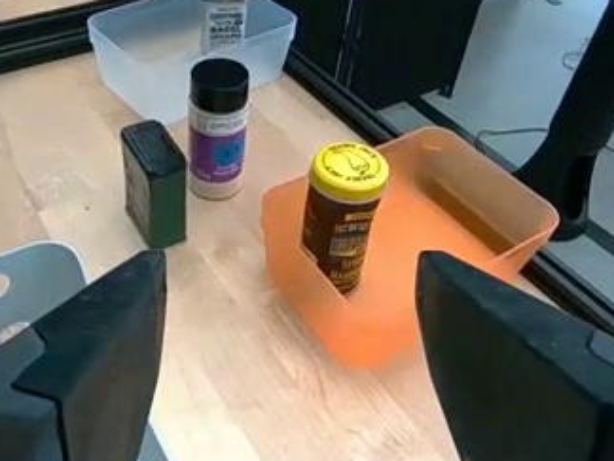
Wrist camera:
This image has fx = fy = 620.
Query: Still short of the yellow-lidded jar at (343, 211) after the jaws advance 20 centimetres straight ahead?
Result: Yes.
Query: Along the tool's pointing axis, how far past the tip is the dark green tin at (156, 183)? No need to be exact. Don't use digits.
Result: Thirty centimetres.
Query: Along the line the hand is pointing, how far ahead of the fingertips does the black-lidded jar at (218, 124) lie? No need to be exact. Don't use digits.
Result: Thirty-five centimetres.
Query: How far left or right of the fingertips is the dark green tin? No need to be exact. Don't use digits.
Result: Left six centimetres.
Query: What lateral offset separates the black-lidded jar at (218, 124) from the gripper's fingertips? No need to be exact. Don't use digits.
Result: Left two centimetres.
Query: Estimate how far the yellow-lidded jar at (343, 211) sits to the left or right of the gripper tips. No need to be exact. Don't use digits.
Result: Right six centimetres.
